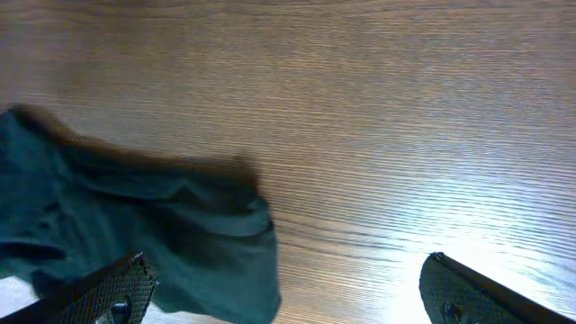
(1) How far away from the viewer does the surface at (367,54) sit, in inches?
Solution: Maybe 7.1 inches.
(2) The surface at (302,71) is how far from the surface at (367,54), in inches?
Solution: Just about 1.6 inches.
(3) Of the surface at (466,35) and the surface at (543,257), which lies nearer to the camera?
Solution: I'd say the surface at (466,35).
